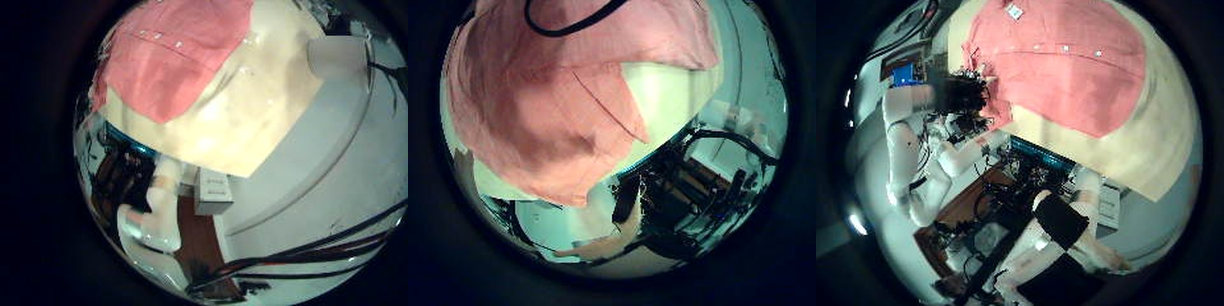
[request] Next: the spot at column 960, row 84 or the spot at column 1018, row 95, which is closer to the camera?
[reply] spot at column 960, row 84
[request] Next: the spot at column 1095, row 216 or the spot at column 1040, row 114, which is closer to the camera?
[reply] spot at column 1095, row 216
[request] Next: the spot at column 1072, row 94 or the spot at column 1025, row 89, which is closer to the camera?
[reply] spot at column 1072, row 94
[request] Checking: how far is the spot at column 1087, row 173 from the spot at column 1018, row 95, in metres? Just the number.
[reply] 0.340
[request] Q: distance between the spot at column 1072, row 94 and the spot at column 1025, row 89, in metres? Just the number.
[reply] 0.136
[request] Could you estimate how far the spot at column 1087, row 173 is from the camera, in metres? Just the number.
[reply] 0.293
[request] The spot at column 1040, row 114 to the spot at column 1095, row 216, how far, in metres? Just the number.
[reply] 0.311
